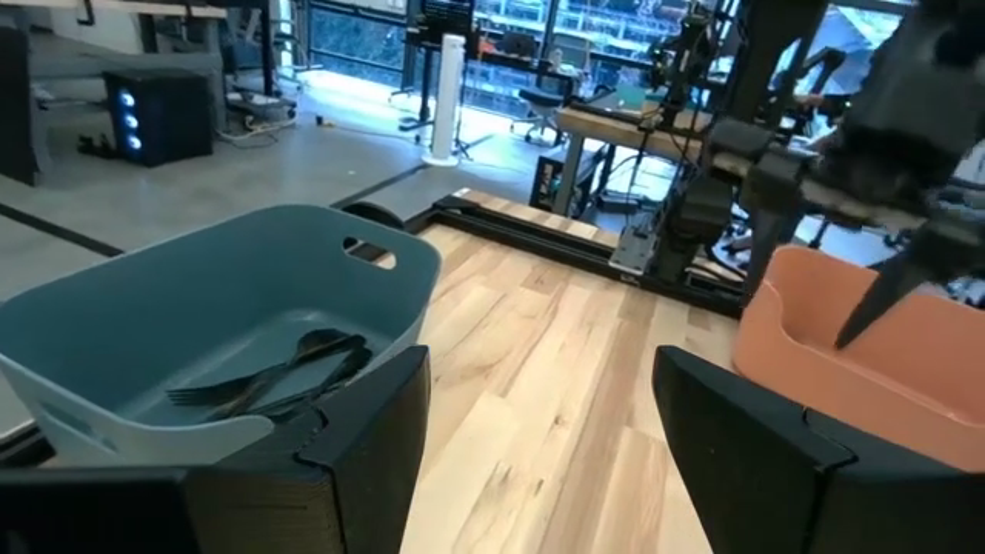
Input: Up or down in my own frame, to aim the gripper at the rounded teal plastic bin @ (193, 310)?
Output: You'd move down.
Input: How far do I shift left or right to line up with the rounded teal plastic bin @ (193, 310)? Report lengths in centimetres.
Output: Something like 26.1 cm to the left.
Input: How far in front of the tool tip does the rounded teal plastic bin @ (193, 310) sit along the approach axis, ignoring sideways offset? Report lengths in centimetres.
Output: Around 27.6 cm to go.
